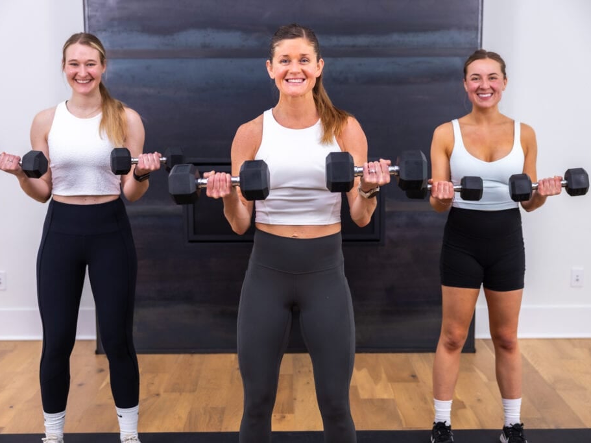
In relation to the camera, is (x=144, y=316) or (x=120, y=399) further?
(x=144, y=316)

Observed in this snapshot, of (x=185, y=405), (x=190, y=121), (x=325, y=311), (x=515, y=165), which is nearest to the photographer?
(x=325, y=311)

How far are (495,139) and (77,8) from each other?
2270 millimetres

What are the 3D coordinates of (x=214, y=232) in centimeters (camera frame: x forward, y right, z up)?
(357, -42, -6)

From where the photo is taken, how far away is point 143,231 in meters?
3.58

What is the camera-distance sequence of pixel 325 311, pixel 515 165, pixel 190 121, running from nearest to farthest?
pixel 325 311
pixel 515 165
pixel 190 121

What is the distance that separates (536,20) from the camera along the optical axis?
3.62 metres

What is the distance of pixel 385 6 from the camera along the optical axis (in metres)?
3.45

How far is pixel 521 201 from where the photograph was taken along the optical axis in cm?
234

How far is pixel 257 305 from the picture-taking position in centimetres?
192

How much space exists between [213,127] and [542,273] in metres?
1.93

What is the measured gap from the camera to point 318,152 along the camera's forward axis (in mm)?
1928

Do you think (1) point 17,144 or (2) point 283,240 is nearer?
(2) point 283,240

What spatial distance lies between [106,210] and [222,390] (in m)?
1.16

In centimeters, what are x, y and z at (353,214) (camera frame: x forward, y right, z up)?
(202, 17, 2)

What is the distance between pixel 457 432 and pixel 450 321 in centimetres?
50

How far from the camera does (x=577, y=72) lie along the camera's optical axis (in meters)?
3.66

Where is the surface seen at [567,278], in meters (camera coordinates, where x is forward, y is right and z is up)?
(3.81, 1.47, -0.31)

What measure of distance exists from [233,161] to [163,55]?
1.71m

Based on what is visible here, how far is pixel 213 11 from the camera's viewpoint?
3.44 m

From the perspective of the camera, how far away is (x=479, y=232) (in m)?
2.41

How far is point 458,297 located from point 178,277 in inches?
64.8

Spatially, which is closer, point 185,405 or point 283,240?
point 283,240
